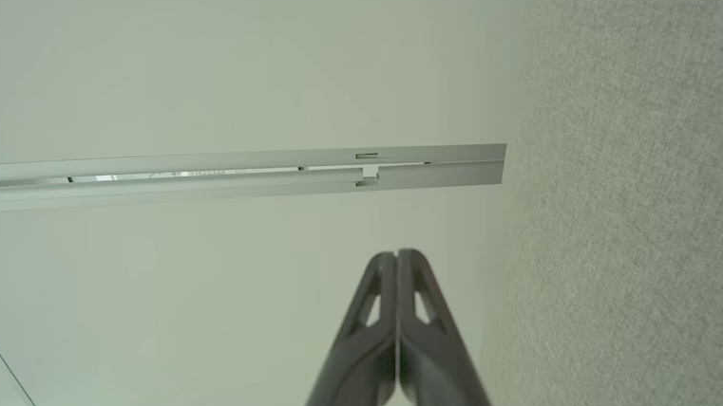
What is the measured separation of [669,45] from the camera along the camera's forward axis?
0.176 m

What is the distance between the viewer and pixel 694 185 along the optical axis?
16.4 cm

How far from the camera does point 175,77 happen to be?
0.644m

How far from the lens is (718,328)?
15.4 centimetres

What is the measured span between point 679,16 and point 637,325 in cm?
12.9

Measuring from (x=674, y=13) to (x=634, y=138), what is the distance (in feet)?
0.171

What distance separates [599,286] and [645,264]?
0.044 m

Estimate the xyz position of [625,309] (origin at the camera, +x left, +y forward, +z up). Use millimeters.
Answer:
(-124, 211, -50)

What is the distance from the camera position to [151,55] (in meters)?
0.633

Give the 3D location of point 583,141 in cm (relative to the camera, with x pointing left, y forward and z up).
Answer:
(-12.2, 25.4, 3.4)

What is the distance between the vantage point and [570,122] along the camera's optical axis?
0.883ft

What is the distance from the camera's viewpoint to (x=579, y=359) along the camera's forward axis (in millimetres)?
264

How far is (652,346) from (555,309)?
0.352 feet

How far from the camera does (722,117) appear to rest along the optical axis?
0.491ft

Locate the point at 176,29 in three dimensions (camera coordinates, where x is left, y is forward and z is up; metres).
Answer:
(0.239, 0.624, 0.224)

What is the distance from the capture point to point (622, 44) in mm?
210
